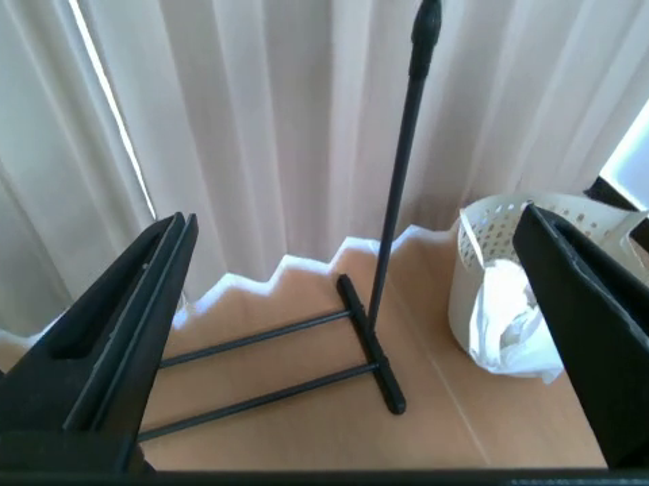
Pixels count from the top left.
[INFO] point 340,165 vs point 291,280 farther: point 291,280
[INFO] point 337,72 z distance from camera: 89.1 cm
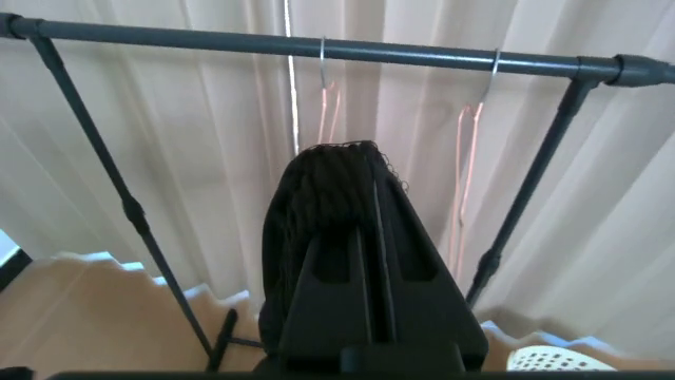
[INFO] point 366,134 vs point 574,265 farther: point 574,265
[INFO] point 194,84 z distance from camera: 82.0 cm
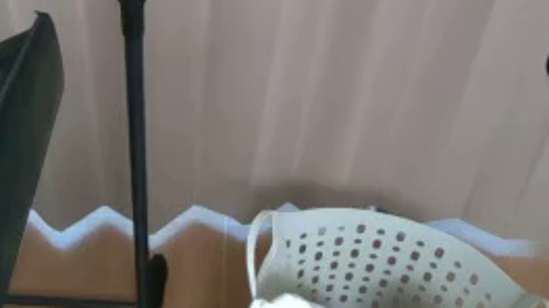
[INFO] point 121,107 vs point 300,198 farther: point 300,198
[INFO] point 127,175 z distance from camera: 141.3 cm
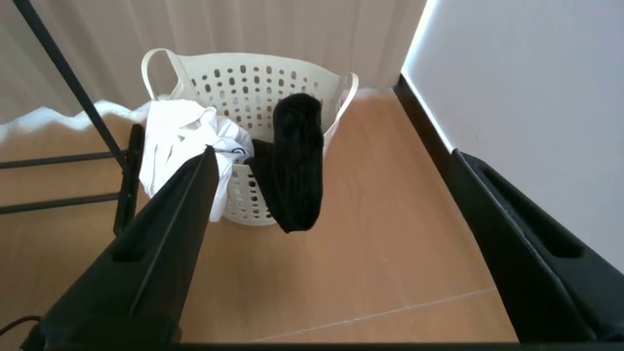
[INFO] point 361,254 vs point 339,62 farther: point 339,62
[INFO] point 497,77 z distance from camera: 78.1 cm
